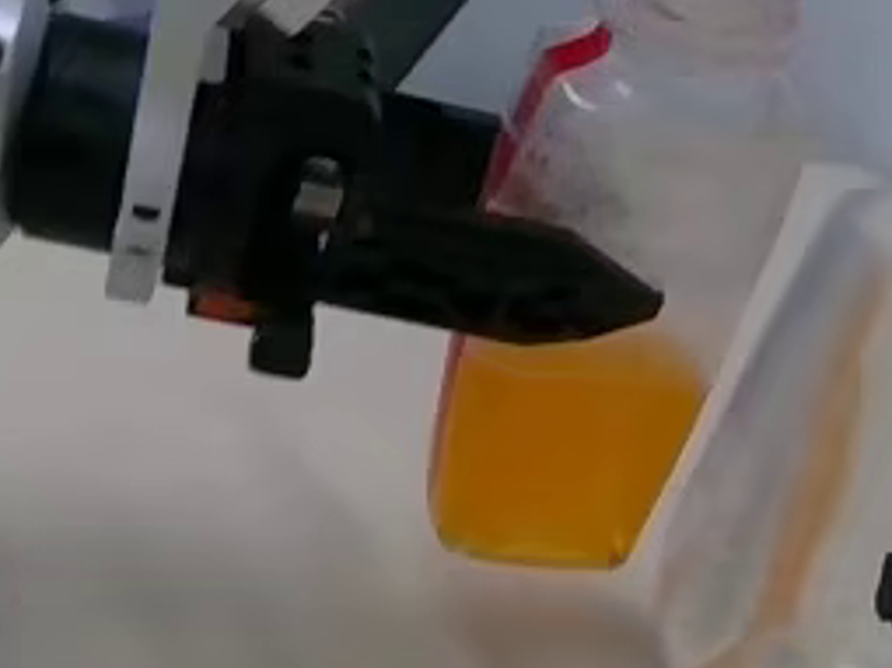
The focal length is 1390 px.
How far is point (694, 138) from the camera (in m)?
0.282
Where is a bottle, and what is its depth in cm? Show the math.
Position in the image: (662, 145)
Edges: (489, 192), (746, 295)
Size in pixels = sqrt((746 - 489)^2 + (295 - 192)^2) = 277 px
Actual size: about 6.2 cm
Distance = focal length * actual size / size in pixels = 1390 * 6.2 / 277 = 31.1 cm
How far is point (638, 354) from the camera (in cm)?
31.6
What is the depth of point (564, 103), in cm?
28.7
